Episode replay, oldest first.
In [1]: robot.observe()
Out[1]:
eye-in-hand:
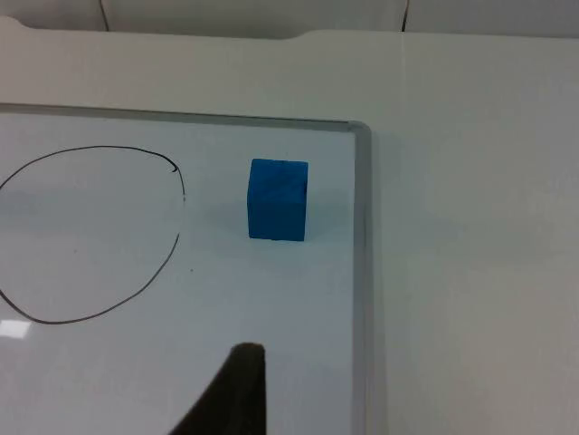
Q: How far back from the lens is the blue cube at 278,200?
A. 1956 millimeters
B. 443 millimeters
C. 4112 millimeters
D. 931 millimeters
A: B
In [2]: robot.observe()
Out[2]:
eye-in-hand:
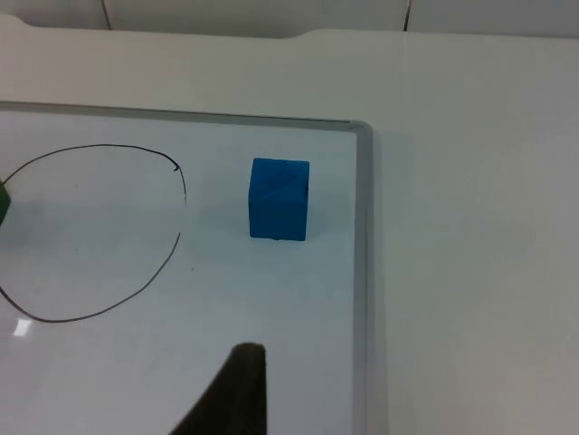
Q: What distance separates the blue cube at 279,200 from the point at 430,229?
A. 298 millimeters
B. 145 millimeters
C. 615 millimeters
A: B
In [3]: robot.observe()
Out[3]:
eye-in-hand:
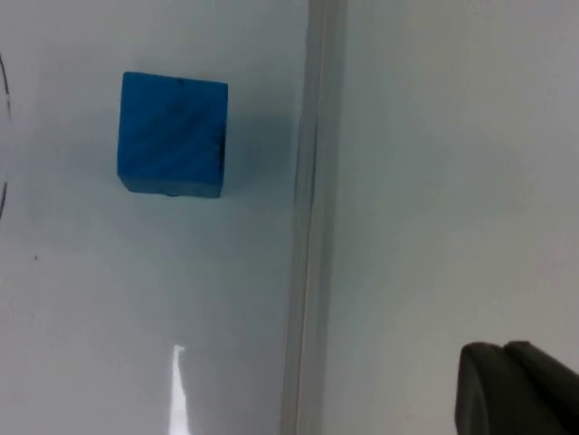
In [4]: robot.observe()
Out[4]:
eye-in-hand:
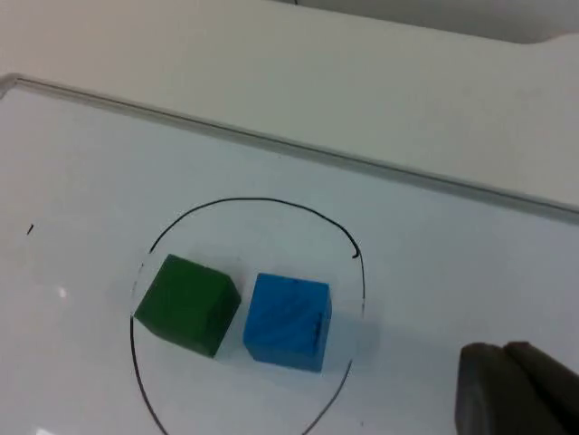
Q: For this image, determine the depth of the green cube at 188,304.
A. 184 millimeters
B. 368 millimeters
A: B
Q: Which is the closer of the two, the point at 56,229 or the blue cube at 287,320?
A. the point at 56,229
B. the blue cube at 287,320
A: B
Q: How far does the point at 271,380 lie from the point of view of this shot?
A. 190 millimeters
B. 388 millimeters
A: B
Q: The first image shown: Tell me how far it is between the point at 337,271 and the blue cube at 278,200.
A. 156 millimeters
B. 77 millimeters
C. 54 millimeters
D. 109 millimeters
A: B
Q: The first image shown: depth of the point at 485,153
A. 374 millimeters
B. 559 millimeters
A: B
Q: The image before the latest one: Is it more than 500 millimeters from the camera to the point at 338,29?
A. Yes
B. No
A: B
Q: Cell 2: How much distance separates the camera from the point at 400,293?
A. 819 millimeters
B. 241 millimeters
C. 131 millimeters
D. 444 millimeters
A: D
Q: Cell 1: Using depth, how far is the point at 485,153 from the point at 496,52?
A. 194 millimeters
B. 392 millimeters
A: A
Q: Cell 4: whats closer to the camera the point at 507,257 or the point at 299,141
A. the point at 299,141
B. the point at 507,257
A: B
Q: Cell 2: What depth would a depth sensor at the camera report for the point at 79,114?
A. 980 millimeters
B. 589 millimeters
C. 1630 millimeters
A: B
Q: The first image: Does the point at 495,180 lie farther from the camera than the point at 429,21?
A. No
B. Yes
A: A
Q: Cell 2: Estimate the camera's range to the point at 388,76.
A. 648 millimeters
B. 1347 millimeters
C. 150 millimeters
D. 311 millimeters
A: A
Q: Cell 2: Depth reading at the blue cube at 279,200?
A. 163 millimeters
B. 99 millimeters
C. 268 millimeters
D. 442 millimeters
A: D
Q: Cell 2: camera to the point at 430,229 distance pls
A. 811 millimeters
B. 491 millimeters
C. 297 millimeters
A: B
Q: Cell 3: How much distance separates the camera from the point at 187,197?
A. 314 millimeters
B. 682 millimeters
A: A
